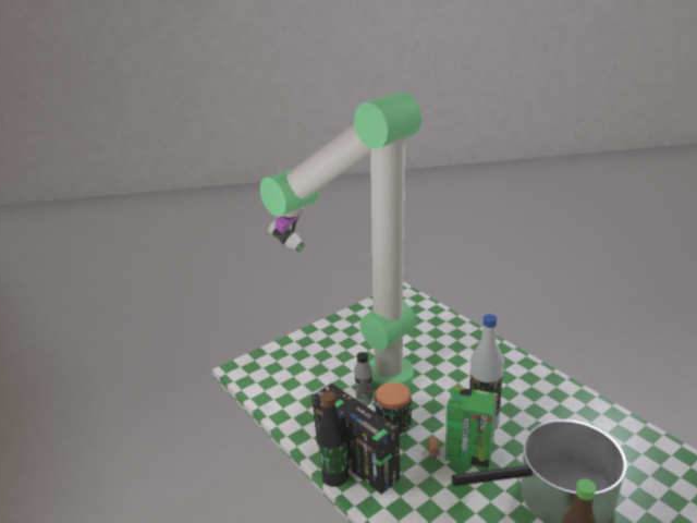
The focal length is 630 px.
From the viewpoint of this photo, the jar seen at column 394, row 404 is 146 centimeters away.
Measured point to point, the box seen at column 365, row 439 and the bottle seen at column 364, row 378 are 26 centimeters apart.
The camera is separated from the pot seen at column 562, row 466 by 138 centimeters.
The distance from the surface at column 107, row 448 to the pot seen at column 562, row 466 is 171 centimeters.
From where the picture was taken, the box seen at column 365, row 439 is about 131 centimeters away.
